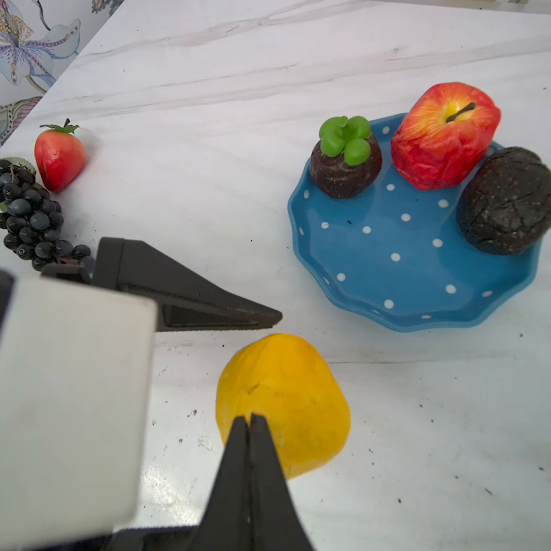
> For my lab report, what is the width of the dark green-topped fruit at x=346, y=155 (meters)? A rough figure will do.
0.06
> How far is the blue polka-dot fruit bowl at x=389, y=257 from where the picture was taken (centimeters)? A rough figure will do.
27
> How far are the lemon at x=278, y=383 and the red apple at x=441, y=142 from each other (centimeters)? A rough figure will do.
22
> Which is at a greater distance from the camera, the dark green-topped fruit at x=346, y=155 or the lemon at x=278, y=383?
dark green-topped fruit
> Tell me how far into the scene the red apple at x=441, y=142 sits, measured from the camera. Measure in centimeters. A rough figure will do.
23
